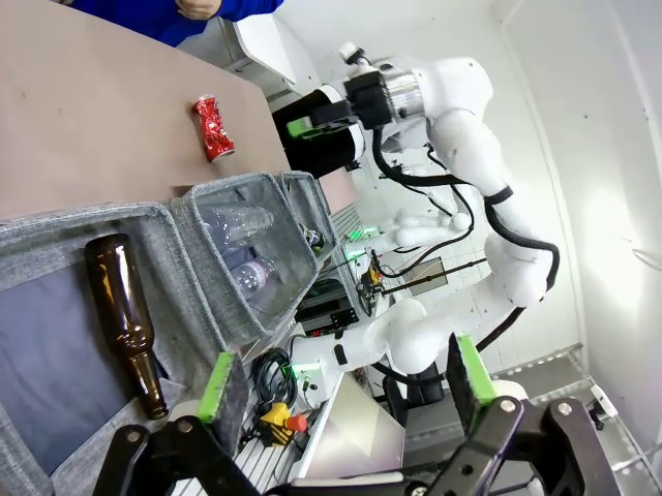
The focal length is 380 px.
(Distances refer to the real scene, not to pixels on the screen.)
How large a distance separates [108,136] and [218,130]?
272 mm

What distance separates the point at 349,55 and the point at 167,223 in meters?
0.413

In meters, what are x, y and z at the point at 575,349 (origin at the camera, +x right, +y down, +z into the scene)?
(2.691, 1.063, 3.404)

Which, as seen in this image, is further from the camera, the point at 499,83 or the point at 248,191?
the point at 499,83

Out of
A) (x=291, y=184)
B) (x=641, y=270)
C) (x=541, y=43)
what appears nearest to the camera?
(x=291, y=184)

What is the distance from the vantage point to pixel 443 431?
3.510m

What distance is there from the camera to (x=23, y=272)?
254 millimetres

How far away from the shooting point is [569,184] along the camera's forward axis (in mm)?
2759

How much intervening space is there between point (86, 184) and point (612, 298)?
3395 mm

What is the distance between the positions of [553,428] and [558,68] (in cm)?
295.0

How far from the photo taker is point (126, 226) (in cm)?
39.5

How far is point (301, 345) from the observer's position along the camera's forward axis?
3.337 feet

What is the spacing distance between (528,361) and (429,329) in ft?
11.512

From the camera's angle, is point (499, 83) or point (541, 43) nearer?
point (541, 43)

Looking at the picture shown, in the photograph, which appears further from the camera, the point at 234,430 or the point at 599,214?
the point at 599,214

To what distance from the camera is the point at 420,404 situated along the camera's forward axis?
111.92 inches

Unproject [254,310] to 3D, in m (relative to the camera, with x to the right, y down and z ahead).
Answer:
(-0.128, 0.095, 0.608)

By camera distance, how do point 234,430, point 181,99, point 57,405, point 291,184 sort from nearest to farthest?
point 234,430 → point 57,405 → point 181,99 → point 291,184

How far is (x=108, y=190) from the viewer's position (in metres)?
0.398

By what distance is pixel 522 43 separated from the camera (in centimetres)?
246.5

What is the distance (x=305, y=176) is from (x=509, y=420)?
3.171 ft

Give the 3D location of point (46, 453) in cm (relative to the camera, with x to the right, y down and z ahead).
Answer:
(-24.2, 16.9, 21.4)

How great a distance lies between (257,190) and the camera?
69.3cm
